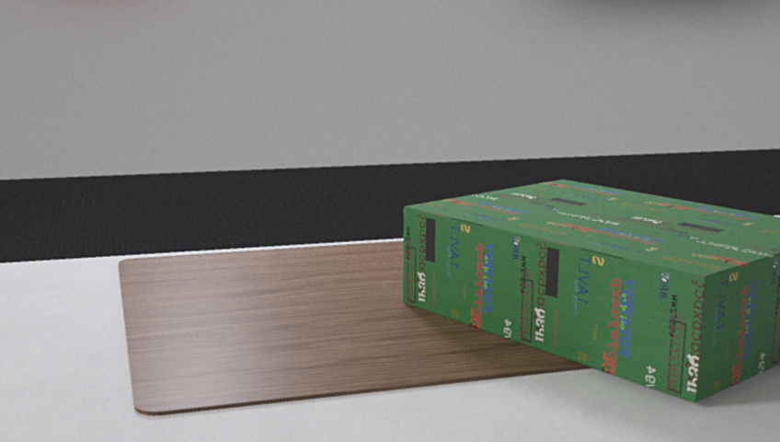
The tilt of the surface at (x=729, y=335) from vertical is 0 deg.
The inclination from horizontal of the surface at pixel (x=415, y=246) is 90 deg.
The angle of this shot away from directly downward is 78 deg.
